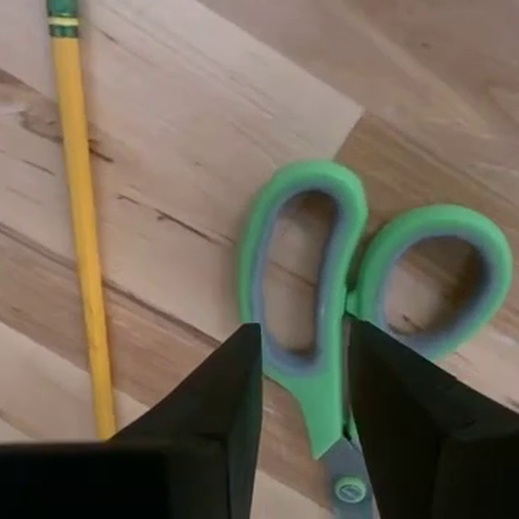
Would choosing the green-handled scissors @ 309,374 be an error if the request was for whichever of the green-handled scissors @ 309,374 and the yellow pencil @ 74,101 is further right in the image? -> no
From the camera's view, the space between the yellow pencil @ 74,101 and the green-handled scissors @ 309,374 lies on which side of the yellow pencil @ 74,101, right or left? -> right
